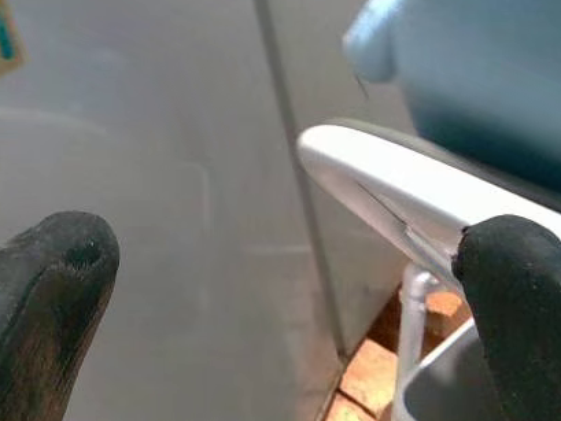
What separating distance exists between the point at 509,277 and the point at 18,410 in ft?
0.23

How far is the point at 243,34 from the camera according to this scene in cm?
47.2

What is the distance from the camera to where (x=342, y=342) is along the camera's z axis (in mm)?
759

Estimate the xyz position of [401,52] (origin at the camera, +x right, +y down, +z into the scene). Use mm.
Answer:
(47, -63, 224)

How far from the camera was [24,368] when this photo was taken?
64 mm

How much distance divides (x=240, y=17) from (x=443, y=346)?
1.181 ft

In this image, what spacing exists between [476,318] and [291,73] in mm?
449

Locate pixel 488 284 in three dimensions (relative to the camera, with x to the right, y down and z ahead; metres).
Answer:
(0.034, 0.012, 0.094)

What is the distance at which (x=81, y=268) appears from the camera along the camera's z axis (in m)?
0.08

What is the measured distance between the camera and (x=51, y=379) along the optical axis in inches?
2.89

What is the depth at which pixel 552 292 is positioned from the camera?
7.6cm

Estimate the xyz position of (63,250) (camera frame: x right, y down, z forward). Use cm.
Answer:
(-3.2, 0.6, 7.8)

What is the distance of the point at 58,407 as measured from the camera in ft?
0.26

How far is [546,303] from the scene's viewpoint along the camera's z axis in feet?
0.25

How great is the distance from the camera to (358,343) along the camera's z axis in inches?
31.33
